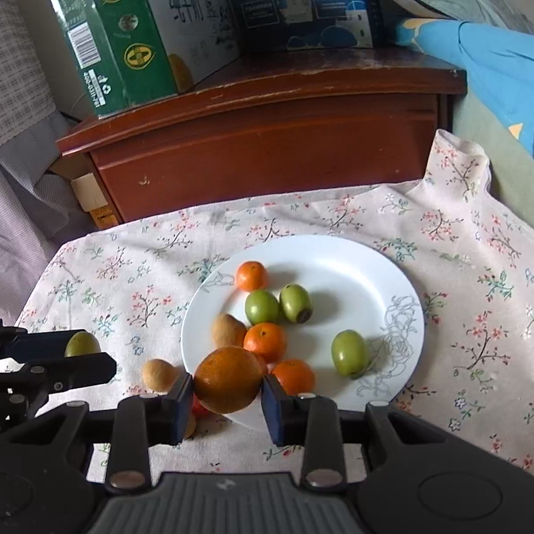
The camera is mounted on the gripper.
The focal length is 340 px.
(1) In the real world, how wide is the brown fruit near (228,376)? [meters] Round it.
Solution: 0.03 m
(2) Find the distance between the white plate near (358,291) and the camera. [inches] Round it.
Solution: 11 in
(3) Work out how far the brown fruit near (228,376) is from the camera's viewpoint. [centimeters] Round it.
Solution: 14 cm
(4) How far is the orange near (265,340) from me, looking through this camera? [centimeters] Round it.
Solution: 25 cm
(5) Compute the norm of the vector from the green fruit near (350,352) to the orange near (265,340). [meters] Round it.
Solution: 0.06 m
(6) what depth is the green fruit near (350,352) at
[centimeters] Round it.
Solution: 22 cm
